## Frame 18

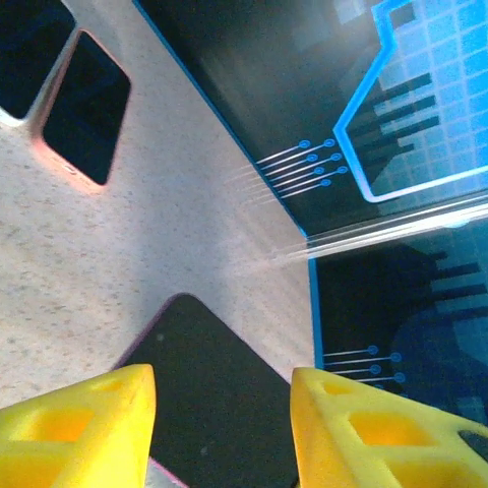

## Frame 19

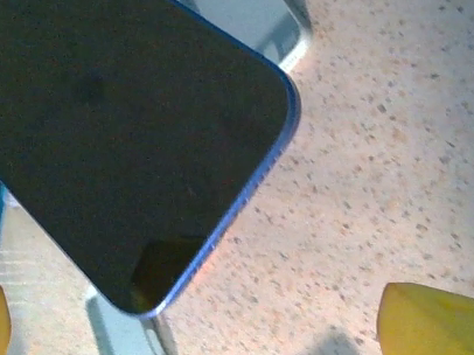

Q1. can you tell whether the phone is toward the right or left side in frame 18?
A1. Left.

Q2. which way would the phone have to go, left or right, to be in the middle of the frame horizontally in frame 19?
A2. Right.

